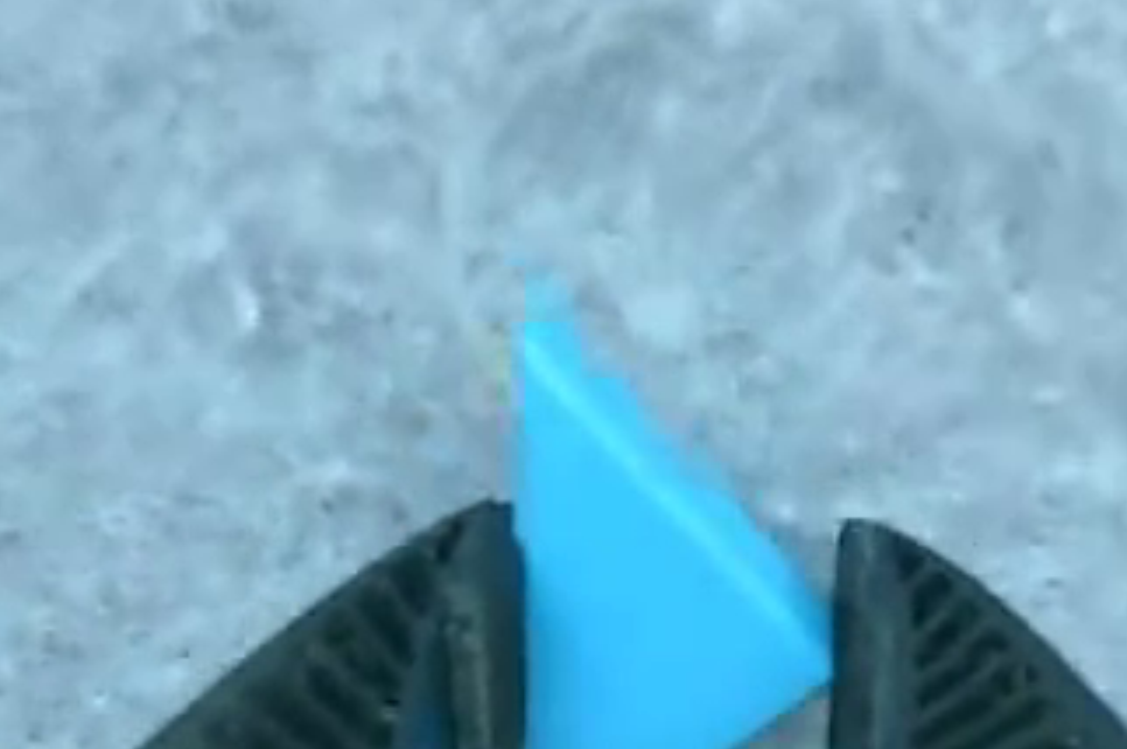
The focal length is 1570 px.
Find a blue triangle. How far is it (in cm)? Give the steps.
Position in the image: (680, 631)
Endpoints: (526, 596), (817, 596)
Apparent span = 817 - 526 = 291 px
True span ~ 2.3 cm
Depth = focal length * true span / apparent span = 1570 * 2.3 / 291 = 12.4 cm
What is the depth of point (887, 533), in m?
0.122
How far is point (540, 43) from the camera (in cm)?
11.6
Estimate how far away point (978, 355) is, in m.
0.123
